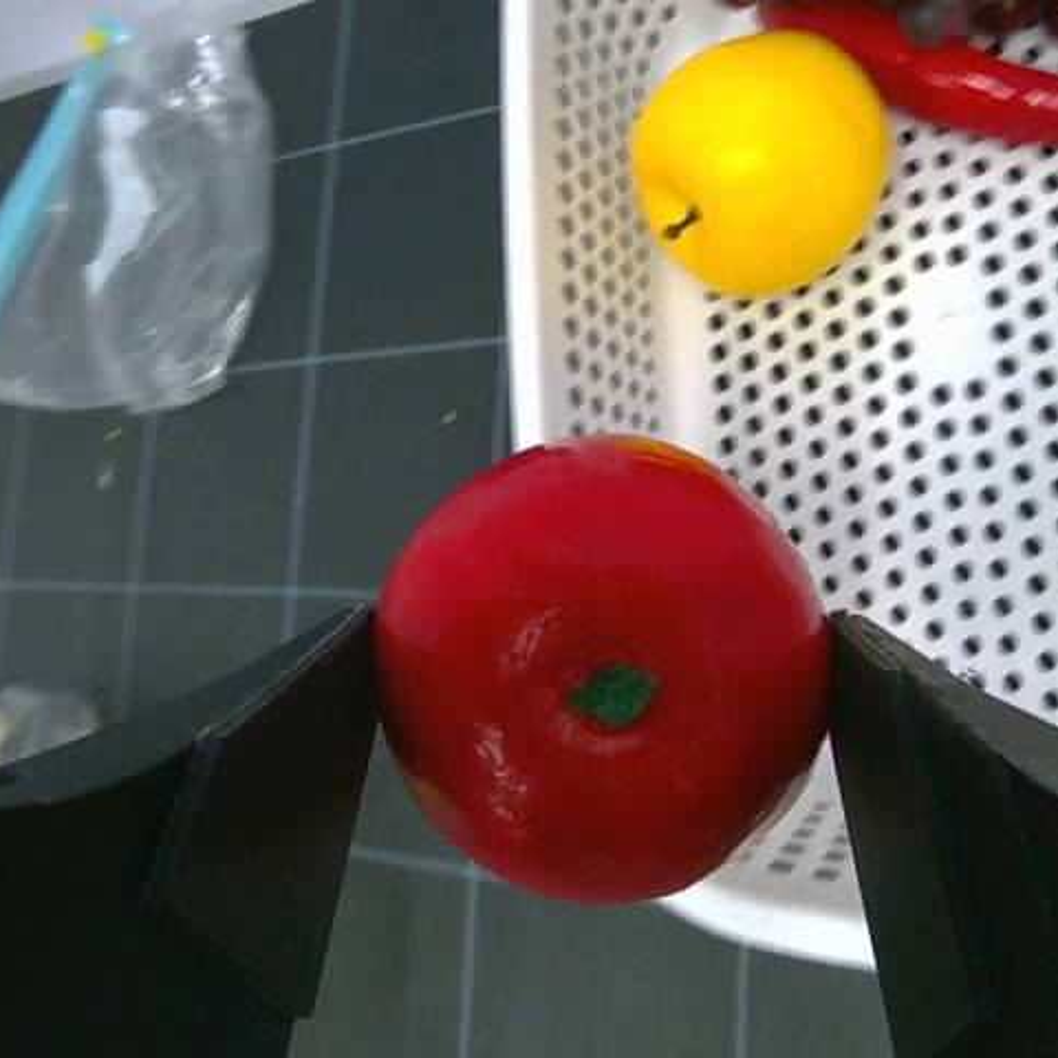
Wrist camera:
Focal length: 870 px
Do you know how wide the smooth round yellow fruit at pixel [763, 142] is?
a. 143 millimetres
b. 78 millimetres
=> b
Is it the round red fruit at pixel [602, 629] or the perforated white basket at pixel [1023, 430] that's closer to the camera?
a. the perforated white basket
b. the round red fruit
=> b
The round red fruit at pixel [602, 629]: how wide?
a. 22 millimetres
b. 66 millimetres
c. 113 millimetres
d. 38 millimetres
=> b
